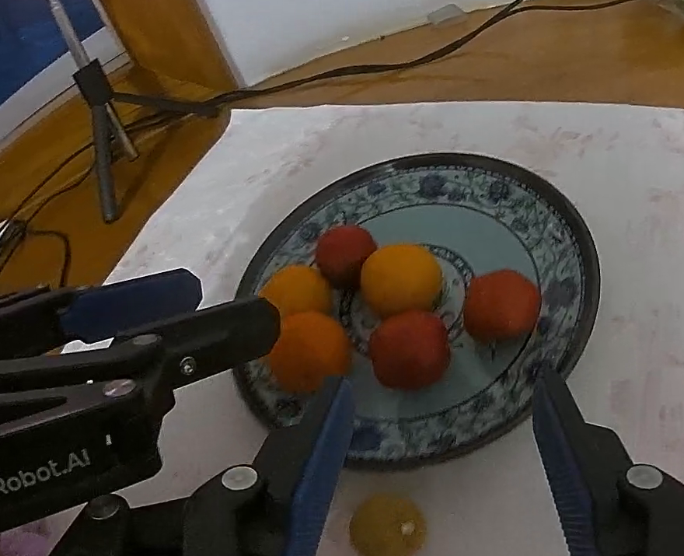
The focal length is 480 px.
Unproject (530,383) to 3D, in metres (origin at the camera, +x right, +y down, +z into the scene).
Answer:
(0.070, 0.041, 0.167)

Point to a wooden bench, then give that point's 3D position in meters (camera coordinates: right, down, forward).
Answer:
[562,53], at (0.175, -0.188, 0.334)

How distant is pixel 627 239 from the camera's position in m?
0.200

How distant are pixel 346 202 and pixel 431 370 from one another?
0.130 meters

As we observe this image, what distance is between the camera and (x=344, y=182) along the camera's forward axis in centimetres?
27.7

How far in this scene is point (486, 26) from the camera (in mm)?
375

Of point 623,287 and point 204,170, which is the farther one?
point 204,170

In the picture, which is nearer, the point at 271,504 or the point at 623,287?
the point at 271,504

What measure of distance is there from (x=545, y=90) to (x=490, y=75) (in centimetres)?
5.5

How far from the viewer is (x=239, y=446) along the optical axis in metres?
0.214

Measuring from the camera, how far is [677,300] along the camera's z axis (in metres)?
0.170

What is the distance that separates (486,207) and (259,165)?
7.77 inches

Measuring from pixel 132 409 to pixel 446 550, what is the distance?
12.5cm

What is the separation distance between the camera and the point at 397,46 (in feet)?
1.452

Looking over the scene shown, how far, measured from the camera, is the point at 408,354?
17.7 cm

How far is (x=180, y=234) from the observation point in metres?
0.344

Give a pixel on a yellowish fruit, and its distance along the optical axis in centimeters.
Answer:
(387, 527), 14.8 centimeters

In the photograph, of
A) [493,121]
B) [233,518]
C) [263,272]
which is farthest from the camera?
[493,121]

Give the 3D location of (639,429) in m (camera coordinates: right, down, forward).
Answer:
(0.109, 0.059, 0.148)
